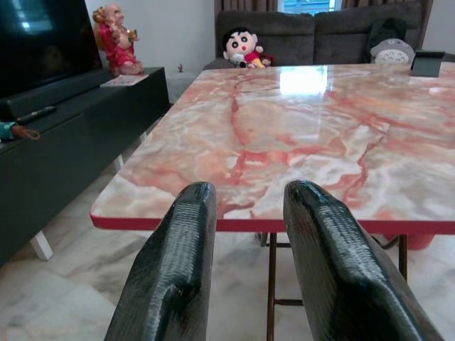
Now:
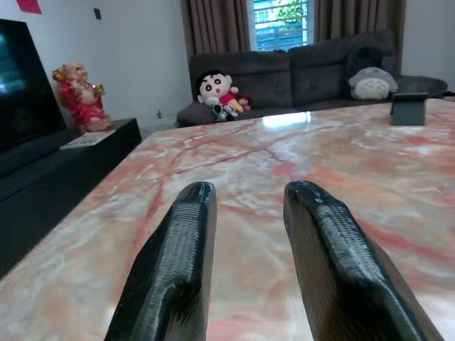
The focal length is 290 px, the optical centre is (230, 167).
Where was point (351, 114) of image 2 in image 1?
[375, 68]
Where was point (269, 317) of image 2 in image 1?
[332, 150]
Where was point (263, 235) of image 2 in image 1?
[319, 122]
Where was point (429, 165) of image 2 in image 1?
[438, 97]
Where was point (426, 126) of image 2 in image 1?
[440, 77]
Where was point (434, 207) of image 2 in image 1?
[438, 115]
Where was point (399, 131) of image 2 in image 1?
[417, 79]
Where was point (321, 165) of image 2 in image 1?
[355, 94]
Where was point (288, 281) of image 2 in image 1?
[342, 139]
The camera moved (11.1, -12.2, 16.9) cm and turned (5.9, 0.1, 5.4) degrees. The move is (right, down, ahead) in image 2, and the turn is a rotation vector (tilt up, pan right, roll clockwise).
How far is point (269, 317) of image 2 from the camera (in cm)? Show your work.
Match in image 1: (332, 150)
Lens distortion: small
With the camera's turn undone = (332, 150) rotated by (-5.9, -0.1, -5.4) degrees = (331, 170)
Shift in y = 170 - 317 = -147 px
Pixels from centre = 170 - 167 = 3 px
Depth = (focal length · move down - pixels from centre · move ahead) / shift = (290 · (-12.2) - 3 · 16.9) / (-147) = (-3538 - 50.7) / (-147) = -3588.7 / (-147) = 24.4 cm
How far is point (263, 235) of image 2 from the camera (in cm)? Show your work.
Match in image 1: (319, 122)
Lens distortion: small
With the camera's turn undone = (319, 122) rotated by (-5.9, -0.1, -5.4) degrees = (314, 144)
Shift in y = 144 - 235 = -91 px
Pixels from centre = 144 - 167 = -23 px
Depth = (focal length · move down - pixels from centre · move ahead) / shift = (290 · (-12.2) - (-23) · 16.9) / (-91) = (-3538 - (-388.7)) / (-91) = -3149.3 / (-91) = 34.6 cm
